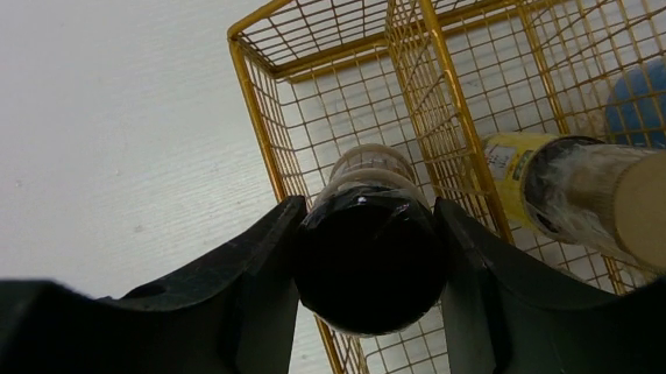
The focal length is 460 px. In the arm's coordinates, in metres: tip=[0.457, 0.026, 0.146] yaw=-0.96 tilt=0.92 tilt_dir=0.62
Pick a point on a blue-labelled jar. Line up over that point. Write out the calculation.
Blue-labelled jar: pixel (651, 104)
Going straight down, the gripper lands at: (368, 206)
Error right in the picture ≈ 0.108 m
Error up in the picture ≈ 0.036 m
Picture right, in the arm's axes = (cos(yaw), sin(yaw)) = (cos(-0.96), sin(-0.96)) = (0.574, -0.819)
Picture up, in the arm's axes = (-sin(yaw), cos(yaw)) = (0.819, 0.574)
Move = error right × picture right + error up × picture up = 0.108 × (0.574, -0.819) + 0.036 × (0.819, 0.574) = (0.091, -0.068) m
Target = tip + move = (0.457, 0.026) + (0.091, -0.068) = (0.548, -0.042) m
Distance to move = √(0.091² + (-0.068)²) = 0.114 m
Lined up to begin with (within 0.02 m)? 0.114 ≥ 0.02, so no
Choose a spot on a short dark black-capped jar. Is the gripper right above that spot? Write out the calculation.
Short dark black-capped jar: pixel (370, 251)
Going straight down, the gripper lands at: (368, 206)
Error right in the picture ≈ 0.001 m
Error up in the picture ≈ -0.008 m
Picture right, in the arm's axes = (cos(yaw), sin(yaw)) = (cos(-0.96), sin(-0.96)) = (0.574, -0.819)
Picture up, in the arm's axes = (-sin(yaw), cos(yaw)) = (0.819, 0.574)
Move = error right × picture right + error up × picture up = 0.001 × (0.574, -0.819) + (-0.008) × (0.819, 0.574) = (-0.006, -0.005) m
Target = tip + move = (0.457, 0.026) + (-0.006, -0.005) = (0.451, 0.021) m
Distance to move = √((-0.006)² + (-0.005)²) = 0.008 m
Lined up (within 0.02 m)? 0.008 < 0.02, so yes
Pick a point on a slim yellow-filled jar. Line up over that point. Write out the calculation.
Slim yellow-filled jar: pixel (606, 197)
Going straight down, the gripper lands at: (368, 206)
Error right in the picture ≈ 0.058 m
Error up in the picture ≈ 0.005 m
Picture right, in the arm's axes = (cos(yaw), sin(yaw)) = (cos(-0.96), sin(-0.96)) = (0.574, -0.819)
Picture up, in the arm's axes = (-sin(yaw), cos(yaw)) = (0.819, 0.574)
Move = error right × picture right + error up × picture up = 0.058 × (0.574, -0.819) + 0.005 × (0.819, 0.574) = (0.037, -0.045) m
Target = tip + move = (0.457, 0.026) + (0.037, -0.045) = (0.494, -0.019) m
Distance to move = √(0.037² + (-0.045)²) = 0.058 m
Lined up to begin with (within 0.02 m)? 0.058 ≥ 0.02, so no
